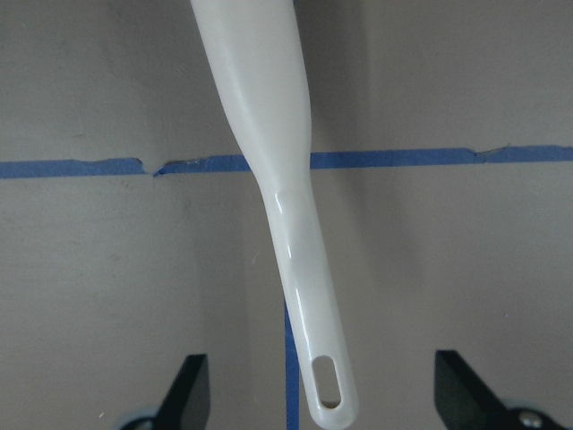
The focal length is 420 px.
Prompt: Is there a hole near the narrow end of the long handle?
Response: Yes, there is an elongated hole near the narrow end of the handle.

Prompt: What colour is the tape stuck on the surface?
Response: The tape is blue.

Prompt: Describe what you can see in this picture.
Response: A glossy white object with a long handle lies on a plain grey surface, with its wider end running out of the top of the view. Strips of blue tape mark lines across the surface and pass beneath the object. Two dark gripper fingertips show at the bottom left and bottom right.

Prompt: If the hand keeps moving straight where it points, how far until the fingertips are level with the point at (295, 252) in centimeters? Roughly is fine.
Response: 3 cm

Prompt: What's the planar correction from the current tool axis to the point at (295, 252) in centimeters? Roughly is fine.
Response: left: 1 cm; up: 4 cm

